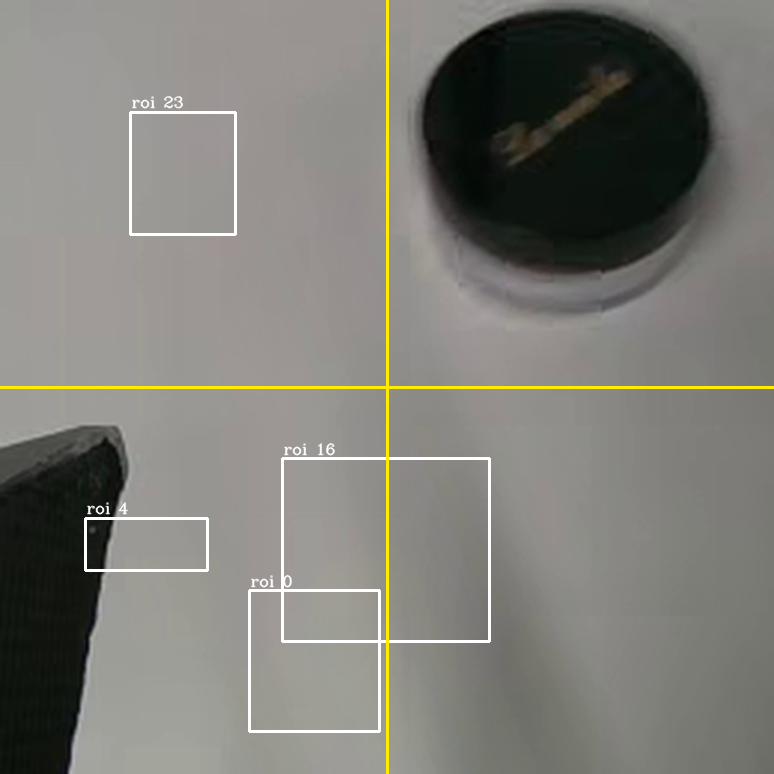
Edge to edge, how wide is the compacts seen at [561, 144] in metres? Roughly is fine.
0.05 meters
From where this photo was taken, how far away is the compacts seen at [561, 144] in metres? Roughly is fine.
0.20 meters
